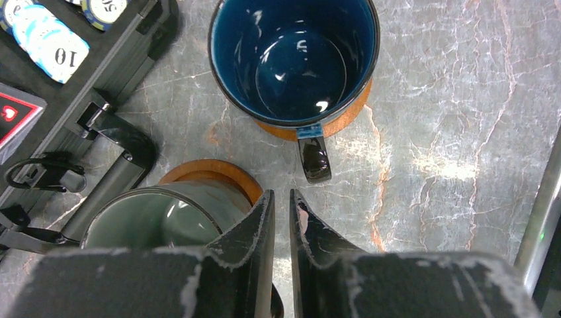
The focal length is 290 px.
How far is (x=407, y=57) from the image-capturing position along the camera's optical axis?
0.755 ft

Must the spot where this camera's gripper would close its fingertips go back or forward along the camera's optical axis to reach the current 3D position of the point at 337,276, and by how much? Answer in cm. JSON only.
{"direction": "back", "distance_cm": 11.6}

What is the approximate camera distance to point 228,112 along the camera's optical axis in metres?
0.247

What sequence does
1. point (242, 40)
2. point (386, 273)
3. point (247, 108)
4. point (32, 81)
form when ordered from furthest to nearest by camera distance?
point (32, 81), point (242, 40), point (247, 108), point (386, 273)

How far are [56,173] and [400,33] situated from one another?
0.971 feet

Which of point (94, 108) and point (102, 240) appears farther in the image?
point (94, 108)

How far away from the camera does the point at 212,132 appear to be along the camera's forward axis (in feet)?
0.819

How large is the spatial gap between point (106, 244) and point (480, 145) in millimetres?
277

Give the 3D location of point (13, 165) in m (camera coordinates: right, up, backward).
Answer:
(-0.192, -0.004, -0.200)

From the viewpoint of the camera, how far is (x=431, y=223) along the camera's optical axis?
0.759ft

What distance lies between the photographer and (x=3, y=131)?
0.711ft

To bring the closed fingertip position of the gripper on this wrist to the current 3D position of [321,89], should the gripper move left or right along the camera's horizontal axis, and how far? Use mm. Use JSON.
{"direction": "right", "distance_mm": 30}

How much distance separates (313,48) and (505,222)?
0.204 meters

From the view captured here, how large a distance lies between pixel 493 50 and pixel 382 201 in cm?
14.8

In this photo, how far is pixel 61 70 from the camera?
21.7 cm

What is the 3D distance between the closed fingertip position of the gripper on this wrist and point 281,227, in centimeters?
10.3

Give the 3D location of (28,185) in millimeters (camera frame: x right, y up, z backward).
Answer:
(-194, -19, -214)

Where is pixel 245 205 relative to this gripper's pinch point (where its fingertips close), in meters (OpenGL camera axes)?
(-0.028, -0.015, -0.067)

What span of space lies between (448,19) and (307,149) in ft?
0.546

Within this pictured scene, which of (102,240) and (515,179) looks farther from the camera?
(515,179)

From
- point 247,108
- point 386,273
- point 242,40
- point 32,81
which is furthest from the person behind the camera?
point 32,81

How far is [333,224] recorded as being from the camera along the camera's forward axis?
0.240m

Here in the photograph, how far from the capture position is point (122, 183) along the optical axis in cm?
23.9

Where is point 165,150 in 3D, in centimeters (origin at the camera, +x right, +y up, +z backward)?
(-10.7, 0.9, -25.5)

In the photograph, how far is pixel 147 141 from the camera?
0.239 meters

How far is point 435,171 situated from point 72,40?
11.81 inches

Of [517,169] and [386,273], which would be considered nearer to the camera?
[386,273]
